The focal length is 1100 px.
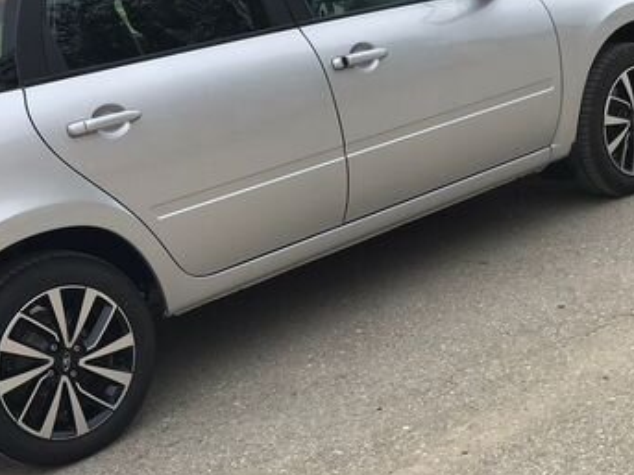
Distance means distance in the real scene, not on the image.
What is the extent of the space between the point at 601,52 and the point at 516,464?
248 centimetres

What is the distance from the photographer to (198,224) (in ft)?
12.4

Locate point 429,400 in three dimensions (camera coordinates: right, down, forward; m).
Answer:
(0.36, 0.53, 3.69)

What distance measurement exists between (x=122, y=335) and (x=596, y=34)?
8.55ft

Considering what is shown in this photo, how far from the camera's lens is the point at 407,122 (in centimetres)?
432

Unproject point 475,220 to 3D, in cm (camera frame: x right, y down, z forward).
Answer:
(75, -8, 539)

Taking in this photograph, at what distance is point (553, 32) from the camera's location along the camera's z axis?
4814mm

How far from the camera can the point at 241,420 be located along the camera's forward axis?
3744 mm

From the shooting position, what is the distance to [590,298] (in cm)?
429

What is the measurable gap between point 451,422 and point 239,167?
1.12 metres

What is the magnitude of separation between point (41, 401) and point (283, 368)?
999 millimetres

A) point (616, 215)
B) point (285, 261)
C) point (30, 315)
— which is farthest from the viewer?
point (616, 215)

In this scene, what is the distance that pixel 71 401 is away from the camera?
351 centimetres

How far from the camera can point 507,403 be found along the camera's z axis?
3577 mm

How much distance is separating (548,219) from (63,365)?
2.61m

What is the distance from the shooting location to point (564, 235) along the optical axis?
4.98 meters

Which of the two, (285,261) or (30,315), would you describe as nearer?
(30,315)

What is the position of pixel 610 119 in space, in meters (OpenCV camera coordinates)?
(1.31, -0.53, 5.12)

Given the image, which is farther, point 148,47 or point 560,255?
point 560,255

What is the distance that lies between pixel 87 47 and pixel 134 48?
17cm

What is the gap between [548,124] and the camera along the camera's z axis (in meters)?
4.87

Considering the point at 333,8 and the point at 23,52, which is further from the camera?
the point at 333,8

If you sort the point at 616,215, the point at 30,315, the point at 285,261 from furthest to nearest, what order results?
the point at 616,215 → the point at 285,261 → the point at 30,315
